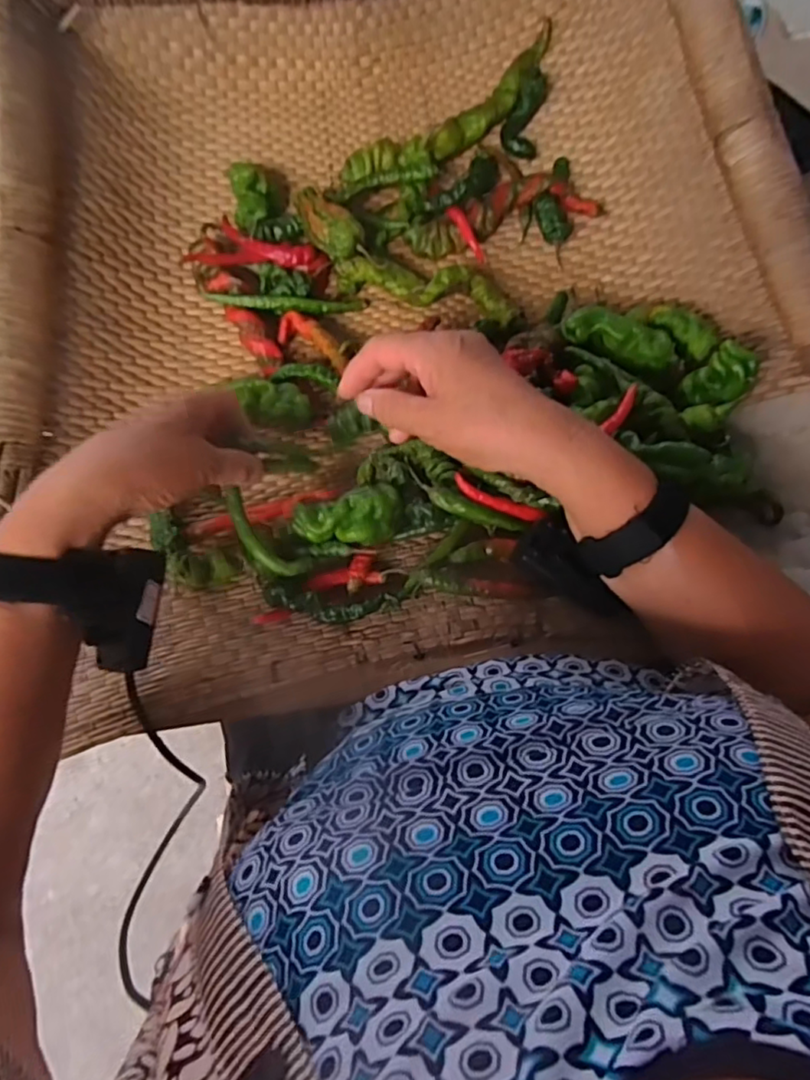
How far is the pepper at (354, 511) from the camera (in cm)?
41.1
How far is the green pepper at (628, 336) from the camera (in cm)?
46.9
